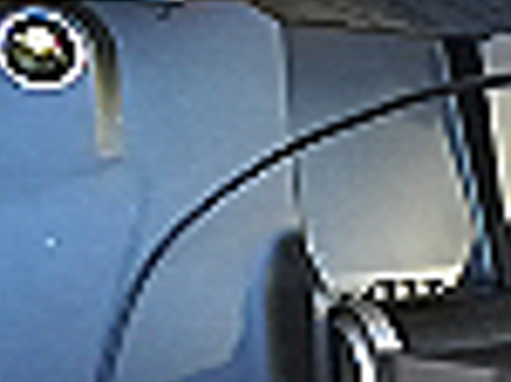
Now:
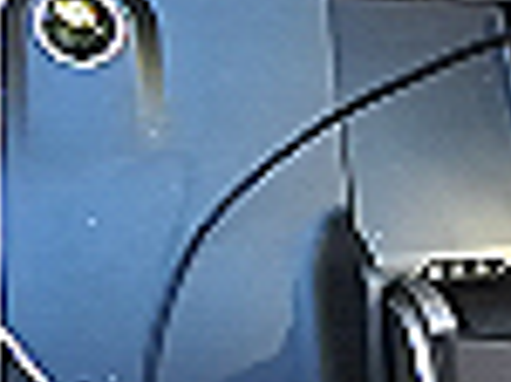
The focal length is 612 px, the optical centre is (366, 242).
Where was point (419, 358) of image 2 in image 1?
[364, 376]
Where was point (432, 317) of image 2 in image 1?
[377, 337]
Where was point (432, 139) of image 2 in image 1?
[378, 166]
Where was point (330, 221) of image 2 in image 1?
[282, 246]
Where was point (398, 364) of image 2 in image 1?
[344, 381]
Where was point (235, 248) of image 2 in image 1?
[189, 269]
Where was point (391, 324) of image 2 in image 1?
[337, 342]
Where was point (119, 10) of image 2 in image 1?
[79, 37]
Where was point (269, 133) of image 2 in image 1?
[225, 158]
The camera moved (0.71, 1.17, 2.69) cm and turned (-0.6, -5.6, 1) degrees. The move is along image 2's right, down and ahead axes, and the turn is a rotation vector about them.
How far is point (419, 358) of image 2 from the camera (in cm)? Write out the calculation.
Match in image 1: (364, 376)
Lens distortion: small
With the camera's turn undone = (364, 376) rotated by (0.6, 5.6, -1) degrees = (426, 369)
Disparity in y = 369 - 358 = 11 px
Pixels from centre = 369 - 242 = 127 px
Depth = (focal length * move down - pixels from centre * move ahead) / disparity = (612 * 1.17 - 127 * 2.69) / 11 = (716.04 - 341.63) / 11 = 374.41 / 11 = 34.0 cm
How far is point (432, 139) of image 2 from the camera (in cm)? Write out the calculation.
Match in image 1: (378, 166)
Lens distortion: small
With the camera's turn undone = (378, 166) rotated by (0.6, 5.6, -1) degrees = (437, 158)
Disparity in y = 158 - 139 = 19 px
Pixels from centre = 158 - 242 = -84 px
Depth = (focal length * move down - pixels from centre * move ahead) / disparity = (612 * 1.17 - (-84) * 2.69) / 19 = (716.04 - (-225.96)) / 19 = 942 / 19 = 49.6 cm
